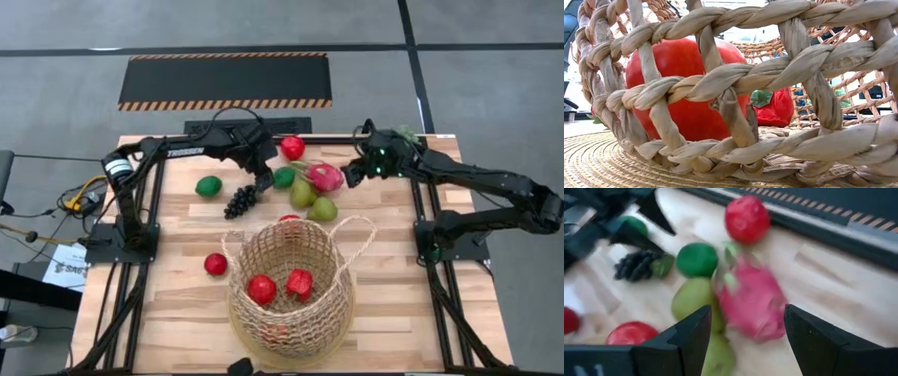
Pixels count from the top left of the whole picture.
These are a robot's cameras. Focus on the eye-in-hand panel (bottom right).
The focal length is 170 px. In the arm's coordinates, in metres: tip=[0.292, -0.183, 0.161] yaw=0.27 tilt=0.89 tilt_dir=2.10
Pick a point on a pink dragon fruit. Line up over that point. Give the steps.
Pink dragon fruit: pixel (754, 302)
Where the gripper would land: (770, 340)
Offset right in the image: about -0.011 m
Offset up in the image: about 0.038 m
Image right, in the arm's axes = (cos(yaw), sin(yaw)) = (cos(0.27), sin(0.27)) = (0.964, 0.267)
Image up, in the arm's axes = (-sin(yaw), cos(yaw)) = (-0.267, 0.964)
Move = offset right * image right + offset up * image up = -0.011 * (0.964, 0.267) + 0.038 * (-0.267, 0.964) = (-0.021, 0.034) m
Goal = tip + move = (0.292, -0.183) + (-0.021, 0.034) = (0.271, -0.149) m
Distance to move = sqrt((-0.021)^2 + 0.034^2) = 0.040 m
Already lined up (within 0.02 m)? 0.040 >= 0.02, so no
